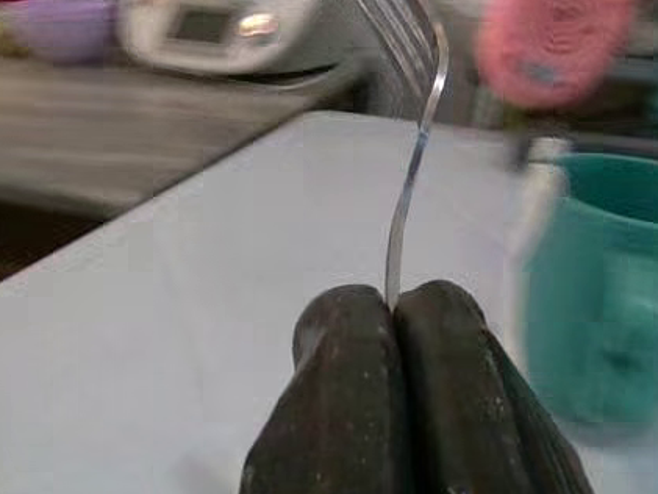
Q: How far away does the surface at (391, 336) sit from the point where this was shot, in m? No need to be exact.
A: 0.08
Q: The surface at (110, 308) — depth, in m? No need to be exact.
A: 0.32
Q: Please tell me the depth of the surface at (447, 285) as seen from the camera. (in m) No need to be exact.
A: 0.09
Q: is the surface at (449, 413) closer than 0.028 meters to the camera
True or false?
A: false
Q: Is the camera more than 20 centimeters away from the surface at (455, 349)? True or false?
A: false
